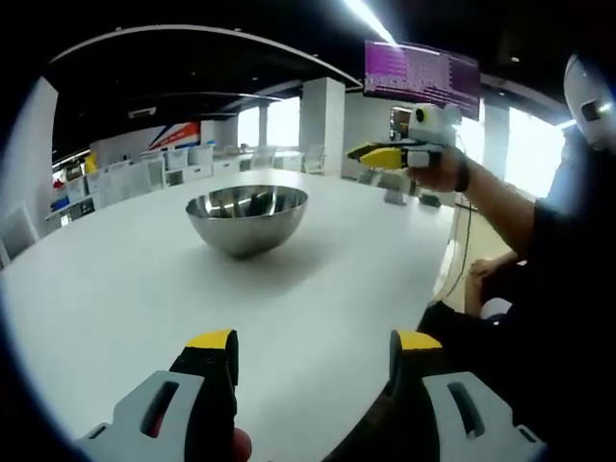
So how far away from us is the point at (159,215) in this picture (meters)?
0.490 meters

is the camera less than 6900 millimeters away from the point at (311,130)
yes

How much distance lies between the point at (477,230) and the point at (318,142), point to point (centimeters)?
362.0 centimeters

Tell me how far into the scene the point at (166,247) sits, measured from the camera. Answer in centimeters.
32.4 centimeters

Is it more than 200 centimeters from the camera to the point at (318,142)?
yes

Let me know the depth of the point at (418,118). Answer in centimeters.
24.9 centimeters

